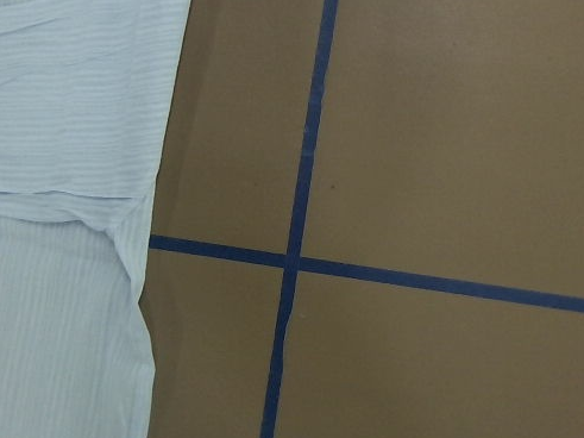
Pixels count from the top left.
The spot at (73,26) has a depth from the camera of 0.400 m.
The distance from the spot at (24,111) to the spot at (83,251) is 0.112 m.
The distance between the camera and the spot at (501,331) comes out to 0.376 m.
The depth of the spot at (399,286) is 0.382 m.
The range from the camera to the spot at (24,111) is 0.403 m.
